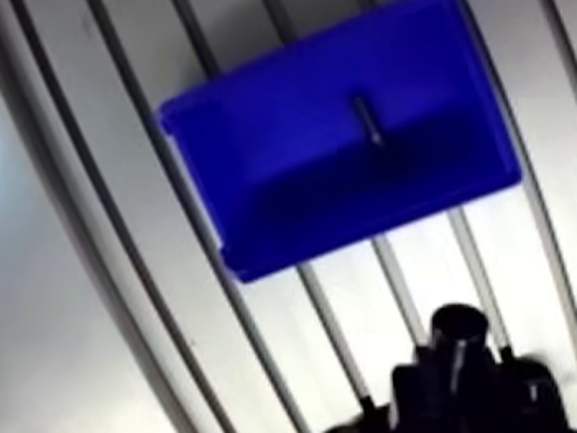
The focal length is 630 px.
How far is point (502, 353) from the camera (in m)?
0.408
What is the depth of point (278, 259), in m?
0.318
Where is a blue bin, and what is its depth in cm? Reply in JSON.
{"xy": [342, 139], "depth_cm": 36.2}
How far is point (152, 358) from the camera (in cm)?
42.5
